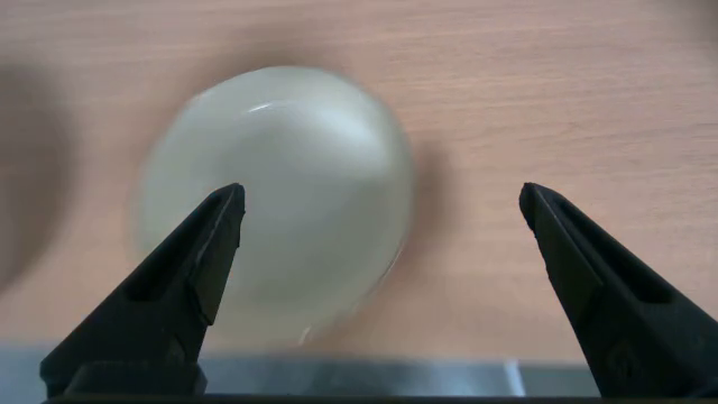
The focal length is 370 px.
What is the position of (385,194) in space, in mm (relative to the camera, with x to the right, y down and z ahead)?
(16, -4, 220)

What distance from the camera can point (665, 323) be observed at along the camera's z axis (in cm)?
6.8

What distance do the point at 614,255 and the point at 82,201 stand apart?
300 millimetres

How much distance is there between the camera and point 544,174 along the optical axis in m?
0.216

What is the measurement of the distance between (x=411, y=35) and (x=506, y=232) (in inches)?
6.28

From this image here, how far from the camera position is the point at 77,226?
0.796 feet

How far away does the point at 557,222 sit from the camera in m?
0.099

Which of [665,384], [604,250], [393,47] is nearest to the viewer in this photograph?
[665,384]

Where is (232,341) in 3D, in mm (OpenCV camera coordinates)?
(-70, 78, 202)

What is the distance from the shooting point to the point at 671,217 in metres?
0.198

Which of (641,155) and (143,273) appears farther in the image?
(641,155)

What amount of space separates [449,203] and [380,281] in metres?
0.061

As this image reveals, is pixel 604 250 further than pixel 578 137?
No

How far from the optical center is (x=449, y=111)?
0.240m

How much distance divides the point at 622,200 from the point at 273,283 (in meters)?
0.203

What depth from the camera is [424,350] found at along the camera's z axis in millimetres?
189

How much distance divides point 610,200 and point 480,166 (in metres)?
0.073

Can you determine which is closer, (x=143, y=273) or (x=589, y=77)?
(x=143, y=273)

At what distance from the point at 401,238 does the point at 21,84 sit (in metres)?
0.340

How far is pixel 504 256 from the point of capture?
0.660ft

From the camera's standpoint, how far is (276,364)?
0.639ft

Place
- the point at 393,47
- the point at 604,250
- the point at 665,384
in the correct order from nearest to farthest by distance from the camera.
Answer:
the point at 665,384 < the point at 604,250 < the point at 393,47

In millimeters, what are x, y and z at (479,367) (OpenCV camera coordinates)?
(60, 84, 183)
